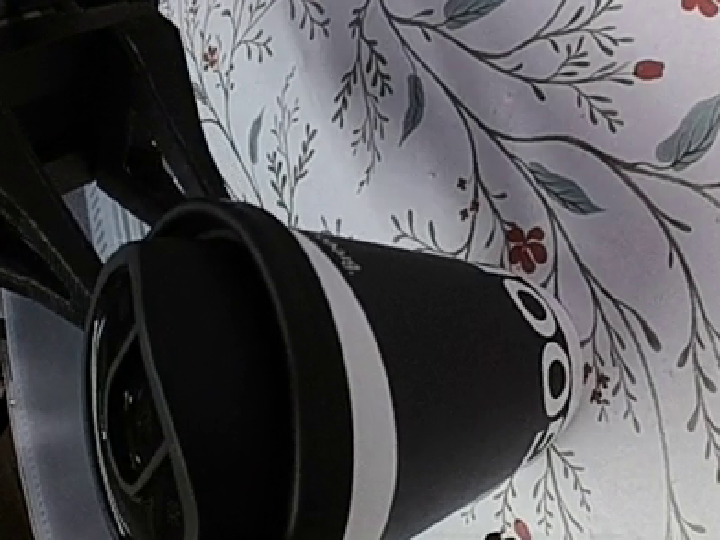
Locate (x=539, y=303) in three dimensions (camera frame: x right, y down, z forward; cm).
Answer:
(4.8, 0.9, 16.3)

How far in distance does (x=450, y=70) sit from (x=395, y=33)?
35mm

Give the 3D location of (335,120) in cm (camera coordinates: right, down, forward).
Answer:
(-1.0, -6.3, 25.9)

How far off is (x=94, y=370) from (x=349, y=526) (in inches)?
2.37

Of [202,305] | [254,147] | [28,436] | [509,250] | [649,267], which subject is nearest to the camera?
[202,305]

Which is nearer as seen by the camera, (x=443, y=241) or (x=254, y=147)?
(x=443, y=241)

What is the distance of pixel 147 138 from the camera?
0.620 feet

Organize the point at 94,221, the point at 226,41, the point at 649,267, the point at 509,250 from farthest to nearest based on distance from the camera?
the point at 94,221, the point at 226,41, the point at 509,250, the point at 649,267

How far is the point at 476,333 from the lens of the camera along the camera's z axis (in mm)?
134

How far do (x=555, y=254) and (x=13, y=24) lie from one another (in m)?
0.174

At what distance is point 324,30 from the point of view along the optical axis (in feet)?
0.873

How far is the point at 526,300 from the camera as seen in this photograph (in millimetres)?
160

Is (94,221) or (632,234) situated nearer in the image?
(632,234)

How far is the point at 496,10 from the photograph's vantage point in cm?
19.9

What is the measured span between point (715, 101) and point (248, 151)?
0.221 m

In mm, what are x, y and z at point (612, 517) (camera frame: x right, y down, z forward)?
(75, 74, 167)

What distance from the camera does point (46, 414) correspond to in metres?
0.584

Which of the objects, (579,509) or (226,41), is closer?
(579,509)

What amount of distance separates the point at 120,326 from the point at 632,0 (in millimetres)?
163

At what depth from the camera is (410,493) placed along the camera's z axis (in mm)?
109

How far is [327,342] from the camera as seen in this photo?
9.8cm

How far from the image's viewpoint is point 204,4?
1.145 feet

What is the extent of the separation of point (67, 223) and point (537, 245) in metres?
0.135
